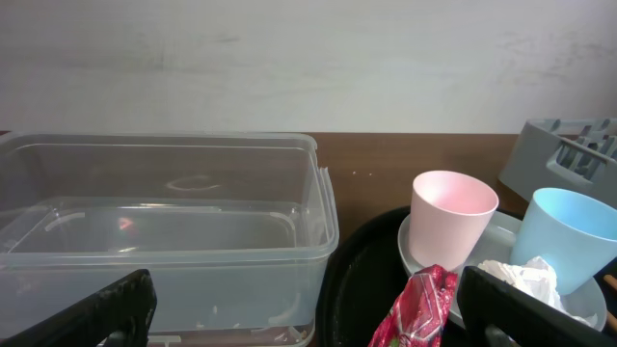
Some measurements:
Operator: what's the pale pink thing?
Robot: it's a pink plastic cup.
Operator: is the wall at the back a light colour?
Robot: yes, the wall is a pale off-white.
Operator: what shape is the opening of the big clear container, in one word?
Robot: rectangular
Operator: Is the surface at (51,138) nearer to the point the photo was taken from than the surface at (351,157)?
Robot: yes
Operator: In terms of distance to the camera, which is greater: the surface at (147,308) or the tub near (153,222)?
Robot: tub near (153,222)
